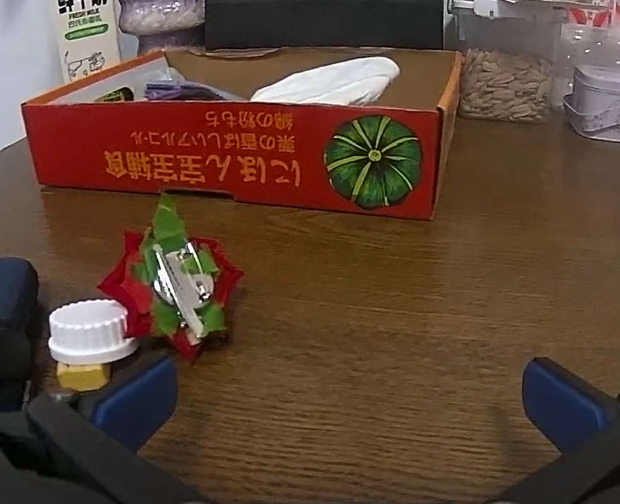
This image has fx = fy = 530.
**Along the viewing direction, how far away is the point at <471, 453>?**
17.1 cm

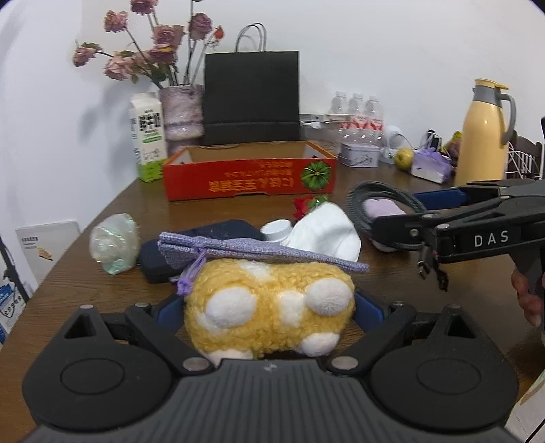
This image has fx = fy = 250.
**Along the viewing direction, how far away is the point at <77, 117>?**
61.4 cm

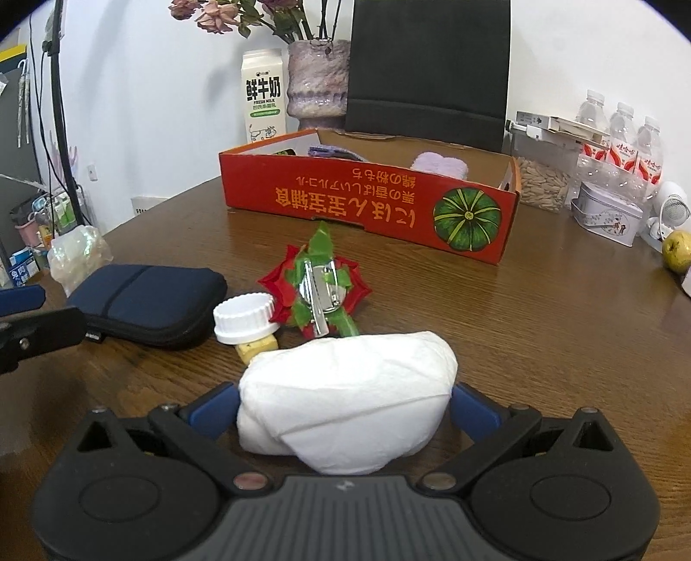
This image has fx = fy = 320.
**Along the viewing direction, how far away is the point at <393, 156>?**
46.2 cm

